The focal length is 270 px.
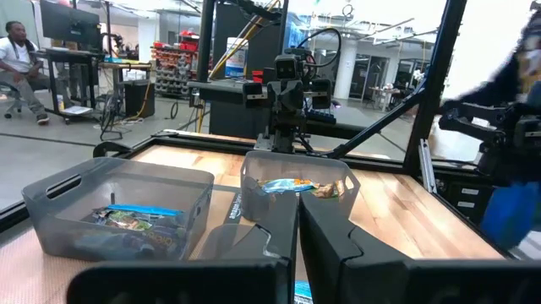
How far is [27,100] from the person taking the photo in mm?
3371

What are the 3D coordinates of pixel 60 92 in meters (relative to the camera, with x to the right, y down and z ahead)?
(-2.834, -0.828, 3.613)

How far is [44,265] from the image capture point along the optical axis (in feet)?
1.11

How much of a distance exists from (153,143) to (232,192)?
379mm

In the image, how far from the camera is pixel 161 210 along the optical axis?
0.45m

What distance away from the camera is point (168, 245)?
33.8 cm

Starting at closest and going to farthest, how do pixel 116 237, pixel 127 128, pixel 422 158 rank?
pixel 116 237 < pixel 422 158 < pixel 127 128

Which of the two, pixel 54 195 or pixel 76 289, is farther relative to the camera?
pixel 54 195

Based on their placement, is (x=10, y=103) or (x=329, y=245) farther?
(x=10, y=103)

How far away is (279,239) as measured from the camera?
0.07 m

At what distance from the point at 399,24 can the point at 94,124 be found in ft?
13.77

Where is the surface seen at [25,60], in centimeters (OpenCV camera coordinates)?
(-303.0, -115.5, 332.5)

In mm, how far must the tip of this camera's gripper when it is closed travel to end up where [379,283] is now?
68

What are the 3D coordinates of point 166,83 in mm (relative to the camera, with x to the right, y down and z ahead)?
(-1673, -1118, 4276)

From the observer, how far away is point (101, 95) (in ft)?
12.35

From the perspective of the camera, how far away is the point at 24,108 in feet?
11.64

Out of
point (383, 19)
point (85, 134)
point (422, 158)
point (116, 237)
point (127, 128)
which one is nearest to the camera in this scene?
point (116, 237)

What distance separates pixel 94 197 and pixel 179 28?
4247 mm

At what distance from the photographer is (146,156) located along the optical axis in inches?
29.02

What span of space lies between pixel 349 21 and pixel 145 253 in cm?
405.6

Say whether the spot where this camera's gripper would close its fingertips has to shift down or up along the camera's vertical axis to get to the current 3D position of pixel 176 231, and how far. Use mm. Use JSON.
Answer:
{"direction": "down", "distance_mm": 76}

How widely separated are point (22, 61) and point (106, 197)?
4156 millimetres

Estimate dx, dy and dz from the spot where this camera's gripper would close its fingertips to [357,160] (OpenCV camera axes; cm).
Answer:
(25.5, -0.2, 74.3)

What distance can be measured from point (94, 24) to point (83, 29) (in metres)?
0.17

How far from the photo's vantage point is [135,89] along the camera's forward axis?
12.190 ft

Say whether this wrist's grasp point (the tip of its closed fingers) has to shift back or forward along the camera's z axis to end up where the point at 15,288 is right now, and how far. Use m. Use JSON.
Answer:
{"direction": "forward", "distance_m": 0.192}
